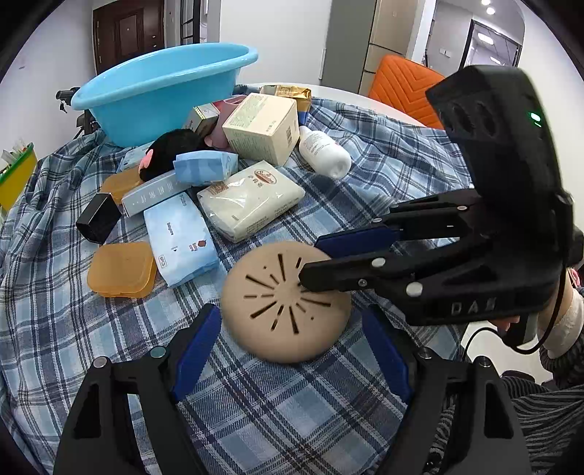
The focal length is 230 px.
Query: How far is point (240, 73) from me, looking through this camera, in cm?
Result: Close to 124.1 centimetres.
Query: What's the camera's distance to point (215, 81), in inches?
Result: It's roughly 8.1 inches from the lens.
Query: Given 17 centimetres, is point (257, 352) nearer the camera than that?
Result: yes
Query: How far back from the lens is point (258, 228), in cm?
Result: It's roughly 17.5 centimetres from the lens.
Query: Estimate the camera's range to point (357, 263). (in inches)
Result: It's roughly 4.4 inches from the lens.
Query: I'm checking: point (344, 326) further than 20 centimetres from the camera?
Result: no
